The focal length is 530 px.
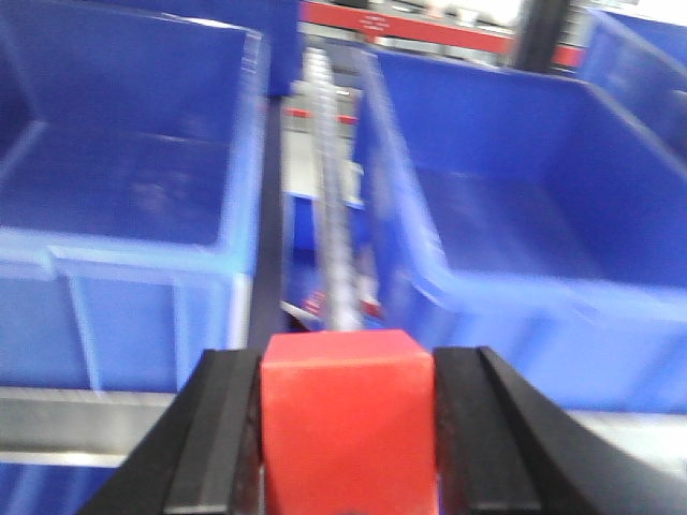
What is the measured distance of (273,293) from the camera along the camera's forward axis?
1.790ft

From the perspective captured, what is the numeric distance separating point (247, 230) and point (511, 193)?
0.546 metres

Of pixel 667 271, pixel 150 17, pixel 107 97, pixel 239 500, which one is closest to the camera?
pixel 239 500

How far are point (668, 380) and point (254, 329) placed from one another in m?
0.367

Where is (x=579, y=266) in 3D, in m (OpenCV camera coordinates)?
(0.309, 0.036, 0.694)

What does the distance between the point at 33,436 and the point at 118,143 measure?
1.485 feet

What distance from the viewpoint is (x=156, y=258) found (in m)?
0.342

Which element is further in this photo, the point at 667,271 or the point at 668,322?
the point at 667,271

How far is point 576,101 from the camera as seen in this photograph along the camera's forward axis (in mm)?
746

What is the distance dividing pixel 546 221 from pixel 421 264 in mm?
441

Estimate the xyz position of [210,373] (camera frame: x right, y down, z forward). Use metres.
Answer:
(-0.025, 0.026, 0.103)

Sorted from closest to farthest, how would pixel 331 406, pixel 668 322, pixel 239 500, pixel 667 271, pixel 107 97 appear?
pixel 239 500 → pixel 331 406 → pixel 668 322 → pixel 667 271 → pixel 107 97

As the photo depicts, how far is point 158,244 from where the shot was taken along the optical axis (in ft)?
1.982

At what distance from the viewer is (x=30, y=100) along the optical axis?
2.412ft

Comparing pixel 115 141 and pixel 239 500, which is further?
pixel 115 141

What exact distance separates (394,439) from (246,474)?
1.25 inches

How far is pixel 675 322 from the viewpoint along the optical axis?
0.394 metres

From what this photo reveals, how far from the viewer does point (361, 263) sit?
644 millimetres

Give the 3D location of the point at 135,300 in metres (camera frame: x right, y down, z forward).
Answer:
(-0.140, 0.042, 0.363)

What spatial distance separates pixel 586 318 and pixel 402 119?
470mm

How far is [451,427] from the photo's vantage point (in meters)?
0.090

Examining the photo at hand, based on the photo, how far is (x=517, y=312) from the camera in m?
0.387

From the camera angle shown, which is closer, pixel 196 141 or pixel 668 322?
pixel 668 322
